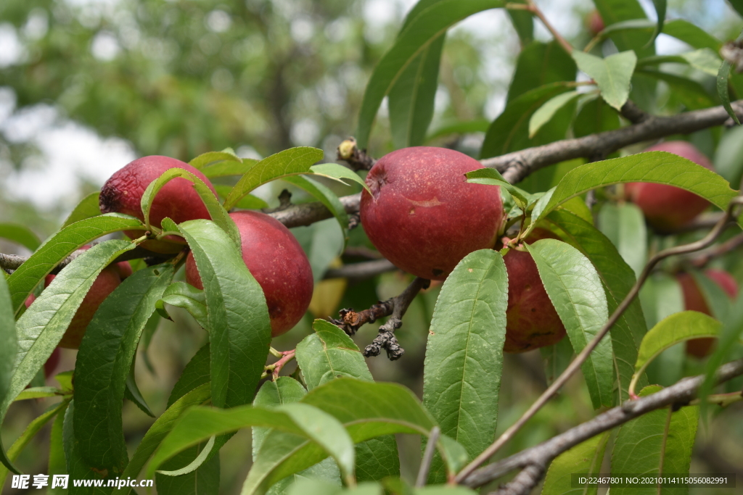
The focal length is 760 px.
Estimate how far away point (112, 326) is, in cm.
30.6
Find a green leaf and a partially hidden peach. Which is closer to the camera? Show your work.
Green leaf: pixel (467, 351), depth ≈ 28.8 cm
Partially hidden peach: pixel (429, 210), depth ≈ 32.7 cm
Comparison: 28.8 < 32.7
Answer: green leaf
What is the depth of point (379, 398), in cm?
24.6
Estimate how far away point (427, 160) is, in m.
0.340
